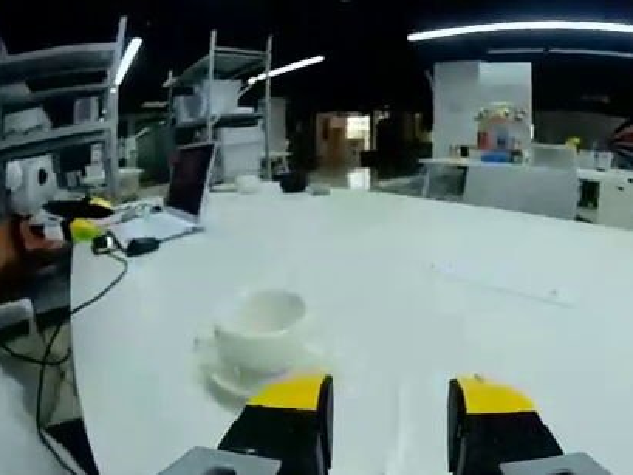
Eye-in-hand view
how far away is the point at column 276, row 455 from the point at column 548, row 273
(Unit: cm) approx. 59.5 centimetres
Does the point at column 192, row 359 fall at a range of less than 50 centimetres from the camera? yes
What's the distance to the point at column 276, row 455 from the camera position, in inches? approx. 2.6 inches
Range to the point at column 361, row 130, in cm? approx. 526.4 centimetres
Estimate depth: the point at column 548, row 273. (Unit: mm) approx. 481 millimetres
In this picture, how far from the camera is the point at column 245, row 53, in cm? approx. 251.7 centimetres
